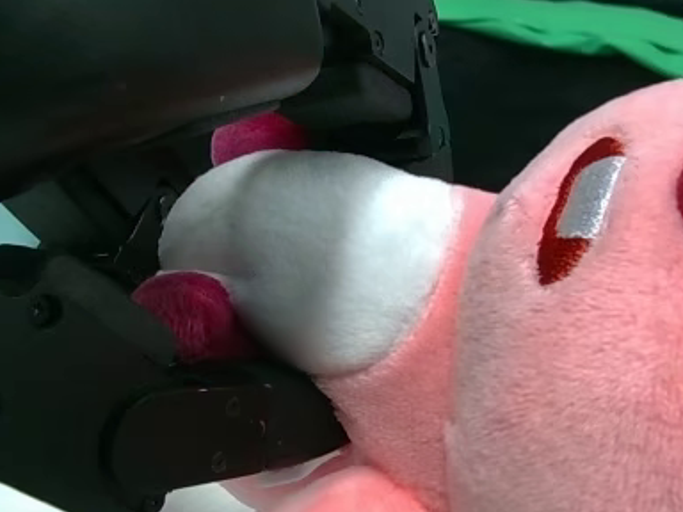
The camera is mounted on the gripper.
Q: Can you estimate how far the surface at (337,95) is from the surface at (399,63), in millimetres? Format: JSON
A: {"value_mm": 14}
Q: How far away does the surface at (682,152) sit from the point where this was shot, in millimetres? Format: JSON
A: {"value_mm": 84}
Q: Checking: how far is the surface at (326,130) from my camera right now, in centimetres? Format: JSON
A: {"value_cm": 13.9}
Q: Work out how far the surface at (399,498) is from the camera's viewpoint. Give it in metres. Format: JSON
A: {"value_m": 0.106}
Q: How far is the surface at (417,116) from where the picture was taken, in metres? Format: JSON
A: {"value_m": 0.139}
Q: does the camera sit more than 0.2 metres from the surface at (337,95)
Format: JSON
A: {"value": false}
